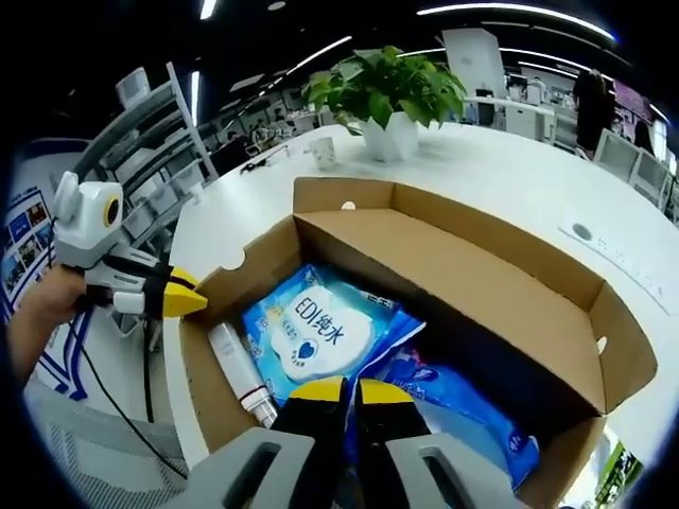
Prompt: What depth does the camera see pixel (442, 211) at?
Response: I'd say 24.6 cm.

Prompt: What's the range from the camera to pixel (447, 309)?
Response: Maybe 10.8 cm.

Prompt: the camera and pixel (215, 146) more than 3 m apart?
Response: Yes

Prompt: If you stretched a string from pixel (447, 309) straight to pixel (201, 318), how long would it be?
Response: Approximately 22.1 cm.

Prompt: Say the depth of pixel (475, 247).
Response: 21.4 cm or so.

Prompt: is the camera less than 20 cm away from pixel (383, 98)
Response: No

